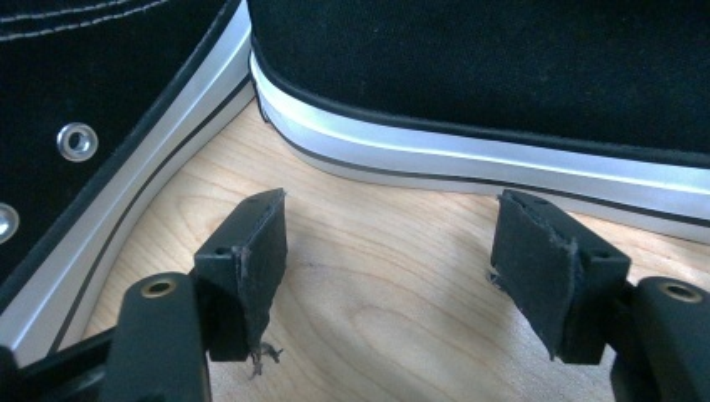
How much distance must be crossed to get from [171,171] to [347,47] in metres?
0.075

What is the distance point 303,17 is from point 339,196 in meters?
0.054

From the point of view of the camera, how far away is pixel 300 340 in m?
0.098

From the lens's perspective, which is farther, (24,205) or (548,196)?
(548,196)

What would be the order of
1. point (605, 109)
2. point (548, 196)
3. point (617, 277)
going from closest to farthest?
1. point (617, 277)
2. point (605, 109)
3. point (548, 196)

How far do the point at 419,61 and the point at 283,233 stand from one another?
0.176 feet

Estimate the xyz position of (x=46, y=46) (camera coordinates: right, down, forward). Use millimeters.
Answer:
(-69, -35, 81)

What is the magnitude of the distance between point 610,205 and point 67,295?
15.5cm

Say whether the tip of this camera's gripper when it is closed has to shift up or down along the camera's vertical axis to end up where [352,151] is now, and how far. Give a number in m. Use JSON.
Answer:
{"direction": "up", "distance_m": 0.021}

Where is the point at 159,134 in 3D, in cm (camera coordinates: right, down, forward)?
(-5.8, -2.0, 10.8)

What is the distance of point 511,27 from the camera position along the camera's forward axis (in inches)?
3.06

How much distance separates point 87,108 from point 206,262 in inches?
2.31

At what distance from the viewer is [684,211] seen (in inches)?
3.95

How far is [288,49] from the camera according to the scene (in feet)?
0.320

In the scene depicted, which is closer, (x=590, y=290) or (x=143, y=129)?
(x=590, y=290)

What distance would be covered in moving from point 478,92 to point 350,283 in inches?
2.44

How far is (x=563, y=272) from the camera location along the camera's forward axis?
67mm

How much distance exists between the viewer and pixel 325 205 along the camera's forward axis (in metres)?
0.119

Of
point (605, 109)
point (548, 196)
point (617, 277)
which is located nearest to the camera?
point (617, 277)

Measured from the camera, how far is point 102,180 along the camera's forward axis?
0.096m

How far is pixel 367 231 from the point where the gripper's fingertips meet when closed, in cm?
0.6

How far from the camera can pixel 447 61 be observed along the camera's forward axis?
0.085 m

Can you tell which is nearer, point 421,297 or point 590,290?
point 590,290

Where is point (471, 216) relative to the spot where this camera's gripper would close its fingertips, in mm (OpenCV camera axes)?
(29, -1, 4)

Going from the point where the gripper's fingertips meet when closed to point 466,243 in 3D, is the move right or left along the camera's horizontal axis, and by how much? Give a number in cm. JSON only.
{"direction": "right", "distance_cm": 2.6}

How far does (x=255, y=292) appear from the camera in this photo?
71 mm

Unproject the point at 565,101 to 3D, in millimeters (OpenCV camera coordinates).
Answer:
(51, -24, 88)
